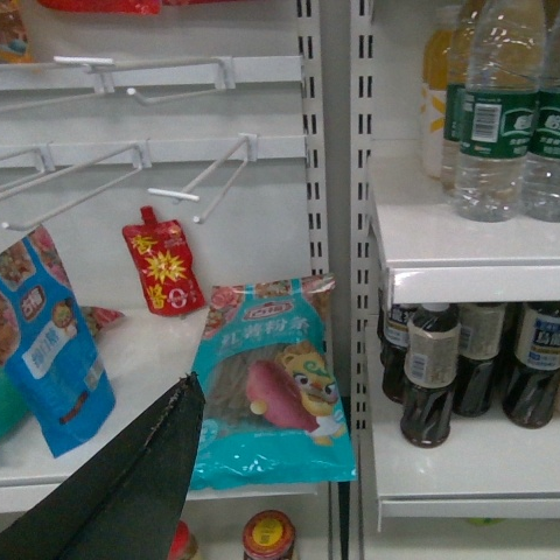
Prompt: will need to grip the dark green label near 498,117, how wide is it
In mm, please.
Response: That'd be about 61 mm.

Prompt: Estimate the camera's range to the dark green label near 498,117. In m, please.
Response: Its depth is about 0.402 m.

